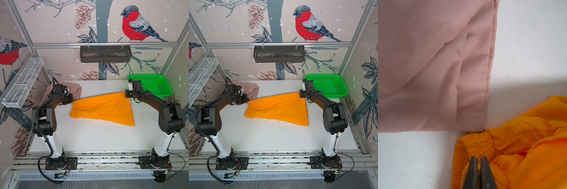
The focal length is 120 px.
What's the camera's distance to the pink shorts near (x=402, y=65) (millimeters)? Use a full sentence.
=> From the viewpoint of this photo, the pink shorts near (x=402, y=65) are 101mm away.
Estimate the camera's range to point (x=404, y=70). (in millimeters) Use a full sentence.
=> The distance between the camera and point (x=404, y=70) comes out to 101mm.
From the camera's point of view, how much farther is point (x=534, y=56) than point (x=456, y=174) (millimeters)? Use a full sentence.
=> Point (x=534, y=56) sits deeper in the scene than point (x=456, y=174), by 79mm.
